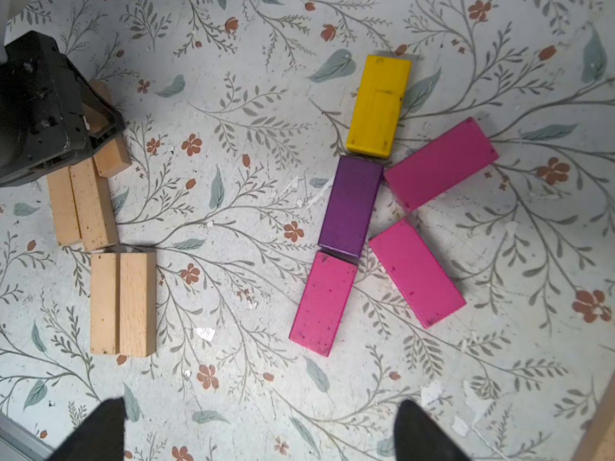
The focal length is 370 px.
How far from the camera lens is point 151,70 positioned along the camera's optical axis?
0.290 metres

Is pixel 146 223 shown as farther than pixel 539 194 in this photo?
Yes

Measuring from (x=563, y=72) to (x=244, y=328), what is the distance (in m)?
0.260

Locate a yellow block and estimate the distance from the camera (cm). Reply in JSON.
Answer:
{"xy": [379, 107], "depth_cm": 24.5}

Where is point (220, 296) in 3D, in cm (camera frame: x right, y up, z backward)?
(-6.9, -4.7, -27.7)

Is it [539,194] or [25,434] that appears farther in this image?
[25,434]

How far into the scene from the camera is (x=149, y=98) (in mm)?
290

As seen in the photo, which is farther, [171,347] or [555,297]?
[171,347]

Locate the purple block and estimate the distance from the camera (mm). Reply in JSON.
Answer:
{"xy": [349, 207], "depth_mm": 248}

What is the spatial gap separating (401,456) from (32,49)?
246 millimetres

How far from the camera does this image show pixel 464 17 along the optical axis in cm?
25.1

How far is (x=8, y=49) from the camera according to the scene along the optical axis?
0.600 feet

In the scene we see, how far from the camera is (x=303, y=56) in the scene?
0.881ft

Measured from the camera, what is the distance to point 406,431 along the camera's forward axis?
9.5cm

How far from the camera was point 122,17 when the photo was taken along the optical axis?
29.6 cm

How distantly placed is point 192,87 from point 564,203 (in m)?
0.266

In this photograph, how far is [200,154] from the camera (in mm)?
282

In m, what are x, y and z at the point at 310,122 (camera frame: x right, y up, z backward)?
(0.000, 0.074, -0.267)

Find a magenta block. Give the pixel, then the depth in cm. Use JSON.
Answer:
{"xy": [322, 305], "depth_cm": 24.9}

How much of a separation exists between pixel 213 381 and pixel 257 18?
264 millimetres
